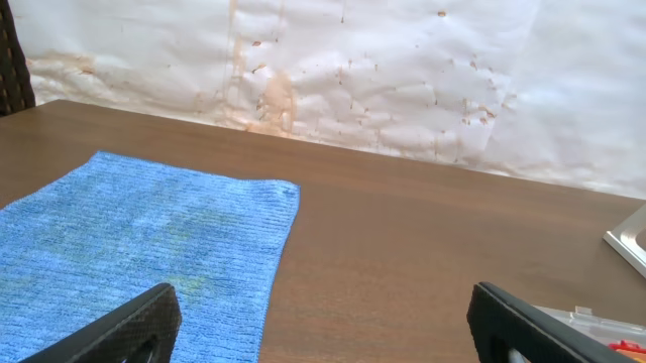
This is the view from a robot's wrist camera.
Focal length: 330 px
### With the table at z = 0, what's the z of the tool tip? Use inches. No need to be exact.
7 in

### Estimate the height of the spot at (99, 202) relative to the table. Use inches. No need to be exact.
0 in

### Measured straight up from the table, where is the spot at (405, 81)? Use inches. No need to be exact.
5 in

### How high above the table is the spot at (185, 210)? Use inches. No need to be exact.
0 in

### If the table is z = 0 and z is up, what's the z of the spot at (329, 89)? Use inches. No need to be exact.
4 in

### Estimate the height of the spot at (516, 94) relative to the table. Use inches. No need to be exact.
6 in

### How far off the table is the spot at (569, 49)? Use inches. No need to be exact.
9 in

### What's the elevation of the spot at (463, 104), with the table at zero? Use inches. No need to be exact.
5 in

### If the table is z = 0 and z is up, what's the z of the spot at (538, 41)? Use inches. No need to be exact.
9 in

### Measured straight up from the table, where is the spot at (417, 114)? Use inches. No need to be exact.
3 in

